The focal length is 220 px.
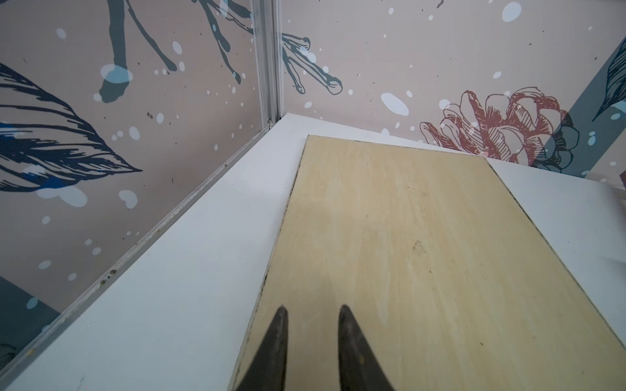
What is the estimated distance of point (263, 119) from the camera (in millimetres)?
528

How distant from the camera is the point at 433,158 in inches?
14.03

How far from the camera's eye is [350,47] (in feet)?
1.39

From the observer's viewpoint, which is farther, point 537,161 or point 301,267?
point 537,161

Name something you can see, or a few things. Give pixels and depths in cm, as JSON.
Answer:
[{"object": "flat rectangular plywood board", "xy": [423, 254], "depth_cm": 22.9}]

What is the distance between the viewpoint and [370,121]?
1.596 feet

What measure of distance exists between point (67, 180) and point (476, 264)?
1.365 ft

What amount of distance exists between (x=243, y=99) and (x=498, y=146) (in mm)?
515

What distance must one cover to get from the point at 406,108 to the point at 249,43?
0.33m

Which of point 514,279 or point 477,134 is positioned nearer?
point 514,279

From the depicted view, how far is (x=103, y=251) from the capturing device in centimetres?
26.1

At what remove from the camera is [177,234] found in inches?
10.09

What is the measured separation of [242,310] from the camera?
20.3 centimetres

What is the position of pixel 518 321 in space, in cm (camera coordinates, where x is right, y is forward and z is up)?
(17.7, 18.7, -10.4)

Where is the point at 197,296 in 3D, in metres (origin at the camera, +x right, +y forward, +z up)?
(-0.108, 0.208, -0.093)

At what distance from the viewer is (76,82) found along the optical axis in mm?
205

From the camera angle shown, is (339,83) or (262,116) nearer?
(339,83)

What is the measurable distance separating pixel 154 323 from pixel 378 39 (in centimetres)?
49.7
